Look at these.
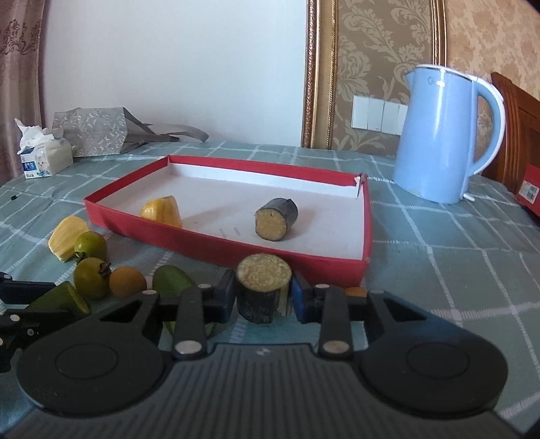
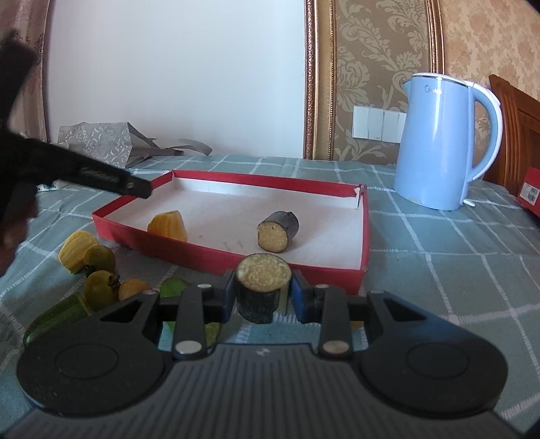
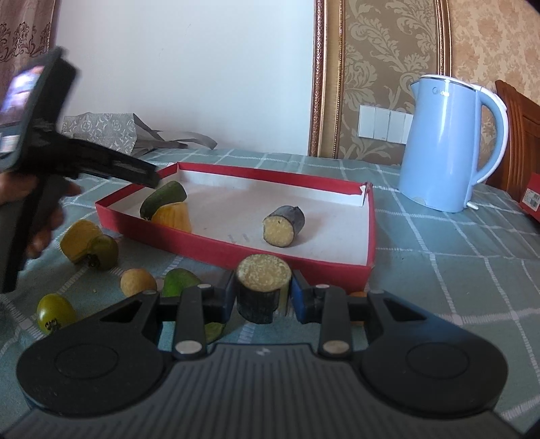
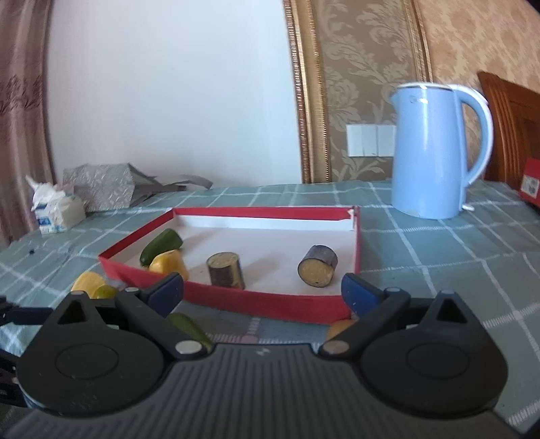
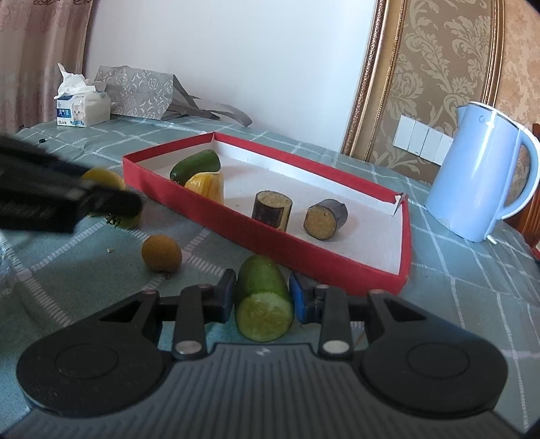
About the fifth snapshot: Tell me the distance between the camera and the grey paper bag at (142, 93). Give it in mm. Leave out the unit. 523
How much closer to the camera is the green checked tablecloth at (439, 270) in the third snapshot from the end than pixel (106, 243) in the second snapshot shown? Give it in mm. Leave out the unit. 52
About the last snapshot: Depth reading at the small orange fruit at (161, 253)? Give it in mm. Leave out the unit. 167
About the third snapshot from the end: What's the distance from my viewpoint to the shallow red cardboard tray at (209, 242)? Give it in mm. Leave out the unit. 208
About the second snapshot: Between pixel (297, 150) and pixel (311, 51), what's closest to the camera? pixel (311, 51)
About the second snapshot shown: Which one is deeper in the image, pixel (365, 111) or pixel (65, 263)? pixel (365, 111)
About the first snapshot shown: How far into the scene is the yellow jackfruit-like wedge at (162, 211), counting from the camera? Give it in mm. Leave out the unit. 229
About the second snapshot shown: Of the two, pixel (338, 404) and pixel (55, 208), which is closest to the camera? pixel (338, 404)
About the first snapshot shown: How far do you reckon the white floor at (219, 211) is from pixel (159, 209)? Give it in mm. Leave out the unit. 88
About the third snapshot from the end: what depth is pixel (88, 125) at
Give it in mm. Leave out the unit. 528
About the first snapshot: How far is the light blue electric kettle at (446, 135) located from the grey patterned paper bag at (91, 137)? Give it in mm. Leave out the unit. 768
